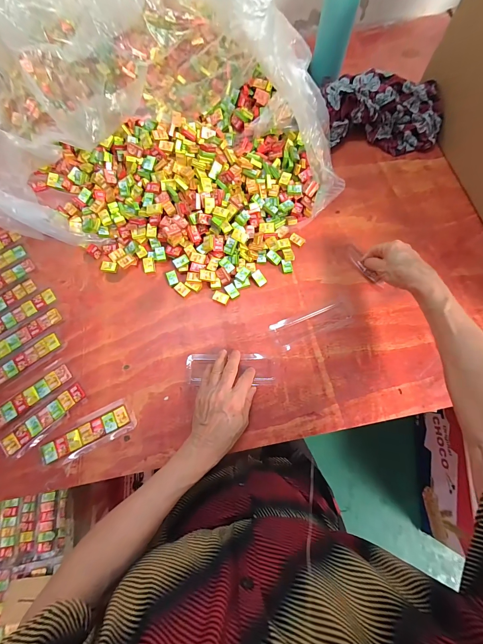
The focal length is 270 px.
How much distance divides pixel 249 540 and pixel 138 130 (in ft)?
2.078

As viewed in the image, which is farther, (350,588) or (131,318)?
(131,318)

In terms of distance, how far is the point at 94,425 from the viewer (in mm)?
386

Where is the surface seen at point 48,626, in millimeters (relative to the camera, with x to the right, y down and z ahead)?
(-155, 245, 221)

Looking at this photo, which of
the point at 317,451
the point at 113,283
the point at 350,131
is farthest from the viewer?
the point at 317,451

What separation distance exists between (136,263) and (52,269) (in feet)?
0.482

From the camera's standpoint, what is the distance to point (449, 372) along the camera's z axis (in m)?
0.315

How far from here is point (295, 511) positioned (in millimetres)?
375

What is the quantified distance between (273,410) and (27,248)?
0.506 m

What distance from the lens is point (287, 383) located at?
412mm

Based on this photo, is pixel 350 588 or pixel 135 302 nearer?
pixel 350 588

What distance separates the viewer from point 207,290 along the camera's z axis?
0.459m

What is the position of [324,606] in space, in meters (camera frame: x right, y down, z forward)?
(0.065, 0.222, 0.215)

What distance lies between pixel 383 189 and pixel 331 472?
0.927 meters

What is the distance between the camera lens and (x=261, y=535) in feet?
0.996

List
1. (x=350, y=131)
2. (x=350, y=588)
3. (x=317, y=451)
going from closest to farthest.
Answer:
(x=350, y=588)
(x=350, y=131)
(x=317, y=451)

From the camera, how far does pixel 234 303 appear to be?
1.486ft

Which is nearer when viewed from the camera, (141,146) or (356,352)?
(356,352)

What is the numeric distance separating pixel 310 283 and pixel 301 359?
134mm

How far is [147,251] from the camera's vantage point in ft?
1.597

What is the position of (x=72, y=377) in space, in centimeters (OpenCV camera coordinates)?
(-25.4, 8.4, 41.2)

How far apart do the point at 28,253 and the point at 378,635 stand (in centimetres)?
65.3

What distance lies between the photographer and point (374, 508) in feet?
3.080
